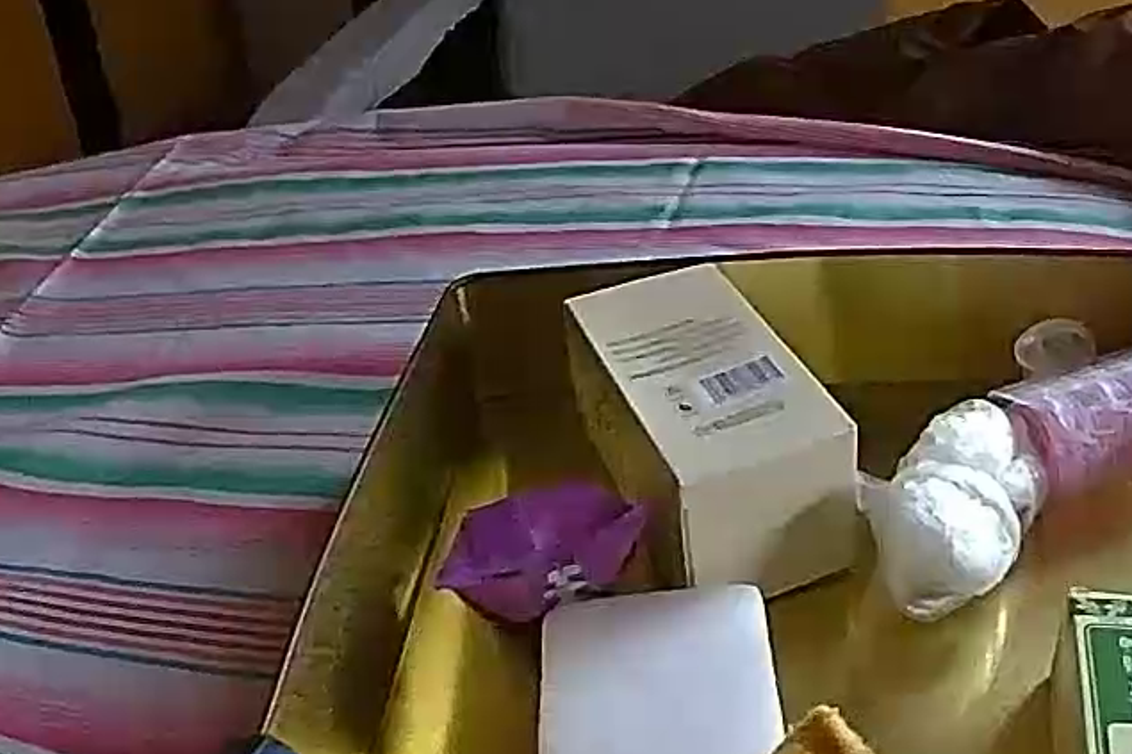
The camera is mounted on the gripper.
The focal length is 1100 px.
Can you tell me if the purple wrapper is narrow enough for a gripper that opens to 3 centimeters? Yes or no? no
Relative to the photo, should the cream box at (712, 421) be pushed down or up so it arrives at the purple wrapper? down
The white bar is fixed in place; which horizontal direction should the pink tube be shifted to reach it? left
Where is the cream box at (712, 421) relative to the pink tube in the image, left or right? left
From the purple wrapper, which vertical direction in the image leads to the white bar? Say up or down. down
